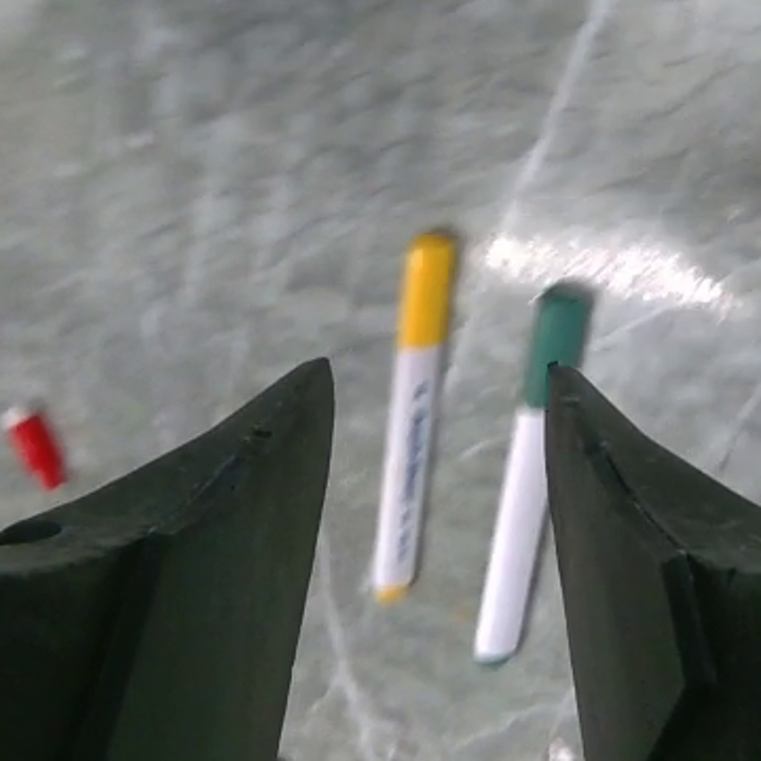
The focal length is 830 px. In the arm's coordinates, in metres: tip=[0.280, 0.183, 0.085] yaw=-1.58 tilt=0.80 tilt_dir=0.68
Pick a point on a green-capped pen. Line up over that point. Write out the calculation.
Green-capped pen: pixel (563, 305)
Where the gripper would land: (607, 283)
Error right in the image ≈ -0.010 m
Error up in the image ≈ -0.006 m
Image right, in the arm's axes = (cos(yaw), sin(yaw)) = (cos(-1.58), sin(-1.58)) = (-0.009, -1.000)
Image up, in the arm's axes = (-sin(yaw), cos(yaw)) = (1.000, -0.009)
Move = error right · image right + error up · image up = -0.010 · (-0.009, -1.000) + (-0.006) · (1.000, -0.009) = (-0.006, 0.010) m
New position = tip + move = (0.280, 0.183) + (-0.006, 0.010) = (0.274, 0.193) m
Length of the move = √((-0.006)² + 0.010²) = 0.012 m
Already lined up (within 0.02 m)? 0.012 < 0.02, so yes
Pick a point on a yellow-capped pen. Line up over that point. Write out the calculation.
Yellow-capped pen: pixel (432, 256)
Where the gripper would land: (607, 283)
Error right in the image ≈ -0.047 m
Error up in the image ≈ 0.003 m
Image right, in the arm's axes = (cos(yaw), sin(yaw)) = (cos(-1.58), sin(-1.58)) = (-0.009, -1.000)
Image up, in the arm's axes = (-sin(yaw), cos(yaw)) = (1.000, -0.009)
Move = error right · image right + error up · image up = -0.047 · (-0.009, -1.000) + 0.003 · (1.000, -0.009) = (0.003, 0.047) m
New position = tip + move = (0.280, 0.183) + (0.003, 0.047) = (0.283, 0.230) m
Length of the move = √(0.003² + 0.047²) = 0.047 m
Already lined up (within 0.02 m)? 0.047 ≥ 0.02, so no
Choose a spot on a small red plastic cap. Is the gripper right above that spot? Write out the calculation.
Small red plastic cap: pixel (28, 430)
Where the gripper would land: (607, 283)
Error right in the image ≈ -0.264 m
Error up in the image ≈ -0.106 m
Image right, in the arm's axes = (cos(yaw), sin(yaw)) = (cos(-1.58), sin(-1.58)) = (-0.009, -1.000)
Image up, in the arm's axes = (-sin(yaw), cos(yaw)) = (1.000, -0.009)
Move = error right · image right + error up · image up = -0.264 · (-0.009, -1.000) + (-0.106) · (1.000, -0.009) = (-0.104, 0.265) m
New position = tip + move = (0.280, 0.183) + (-0.104, 0.265) = (0.176, 0.448) m
Length of the move = √((-0.104)² + 0.265²) = 0.285 m
Lined up (within 0.02 m)? 0.285 ≥ 0.02, so no
